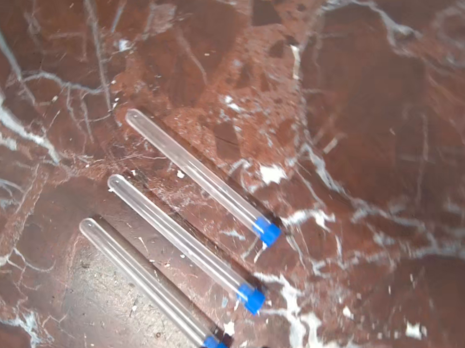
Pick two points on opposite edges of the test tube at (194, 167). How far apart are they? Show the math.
True size ≈ 16.3 cm
Edge pixels: (129, 110), (276, 239)
Apparent size = sqrt((276 - 129)^2 + (239 - 110)^2) = 196 px
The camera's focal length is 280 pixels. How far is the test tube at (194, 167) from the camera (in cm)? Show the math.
Distance from the camera = focal length * true size / apparent size = 280 * 16.3 / 196 = 23.3 cm
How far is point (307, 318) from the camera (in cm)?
22.7
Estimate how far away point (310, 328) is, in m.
0.226
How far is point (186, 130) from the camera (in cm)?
24.6
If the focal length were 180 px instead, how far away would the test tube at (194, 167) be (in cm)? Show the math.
Distance from the camera = focal length * true size / apparent size = 180 * 16.3 / 196 = 15.0 cm
